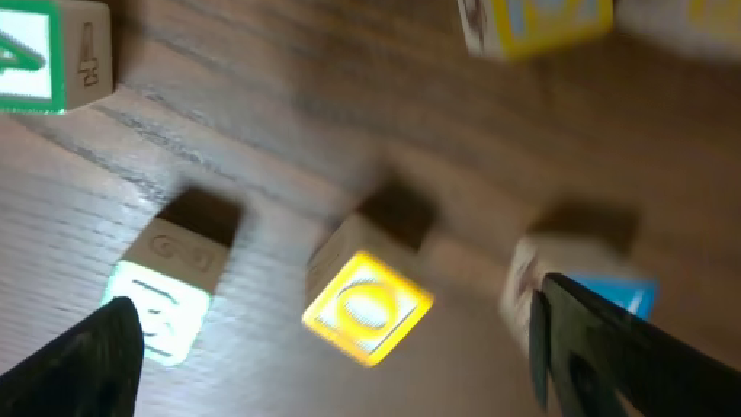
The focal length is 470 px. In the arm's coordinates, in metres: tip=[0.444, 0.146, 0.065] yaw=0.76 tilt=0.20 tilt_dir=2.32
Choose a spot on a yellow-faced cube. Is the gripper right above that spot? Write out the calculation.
Yellow-faced cube: at (368, 305)
Going straight down, the gripper lands at: (324, 204)
Offset right in the image ~ 0.013 m
Offset up in the image ~ -0.022 m
Image right, in the arm's axes = (cos(yaw), sin(yaw)) = (cos(0.76), sin(0.76)) = (0.725, 0.689)
Image up, in the arm's axes = (-sin(yaw), cos(yaw)) = (-0.689, 0.725)
Move = offset right * image right + offset up * image up = 0.013 * (0.725, 0.689) + (-0.022) * (-0.689, 0.725) = (0.025, -0.007) m
Target = tip + move = (0.444, 0.146) + (0.025, -0.007) = (0.469, 0.139) m
Length of the move = sqrt(0.025**2 + (-0.007)**2) = 0.026 m
Lined up (within 0.02 m)? 0.026 >= 0.02, so no
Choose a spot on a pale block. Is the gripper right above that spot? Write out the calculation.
Pale block: at (29, 44)
Going straight down, the gripper lands at: (324, 204)
Offset right in the image ~ -0.076 m
Offset up in the image ~ 0.055 m
Image right, in the arm's axes = (cos(yaw), sin(yaw)) = (cos(0.76), sin(0.76)) = (0.725, 0.689)
Image up, in the arm's axes = (-sin(yaw), cos(yaw)) = (-0.689, 0.725)
Move = offset right * image right + offset up * image up = -0.076 * (0.725, 0.689) + 0.055 * (-0.689, 0.725) = (-0.093, -0.012) m
Target = tip + move = (0.444, 0.146) + (-0.093, -0.012) = (0.351, 0.134) m
Length of the move = sqrt((-0.093)**2 + (-0.012)**2) = 0.094 m
Lined up (within 0.02 m)? 0.094 >= 0.02, so no
